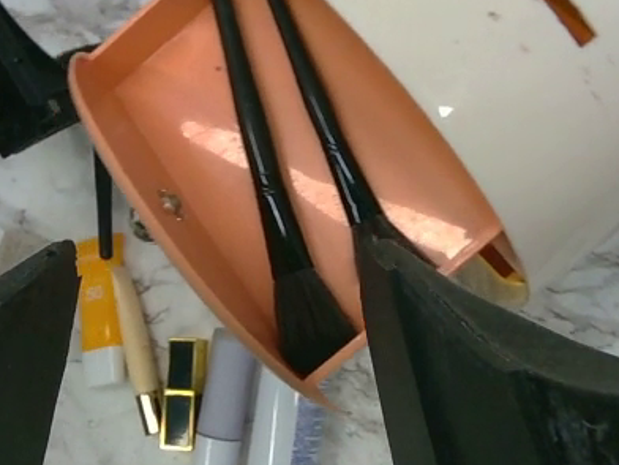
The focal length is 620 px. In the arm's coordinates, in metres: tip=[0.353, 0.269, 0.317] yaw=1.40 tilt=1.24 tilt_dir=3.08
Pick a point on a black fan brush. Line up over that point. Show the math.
Black fan brush: at (315, 328)
Spot straight below the gripper: (319, 314)
Gap right in the image ≈ -0.002 m
Gap up in the image ≈ -0.005 m
Image right, in the arm's axes = (cos(yaw), sin(yaw)) = (cos(1.40), sin(1.40)) = (0.170, 0.985)
Image up, in the arm's axes = (-sin(yaw), cos(yaw)) = (-0.985, 0.170)
Move = gap right · image right + gap up · image up = -0.002 · (0.170, 0.985) + (-0.005) · (-0.985, 0.170) = (0.005, -0.003) m
Target = tip + move = (0.353, 0.269) + (0.005, -0.003) = (0.358, 0.266) m
Distance to move = √(0.005² + (-0.003)²) = 0.006 m
Lined up before moving (within 0.02 m)? 0.006 < 0.02, so yes
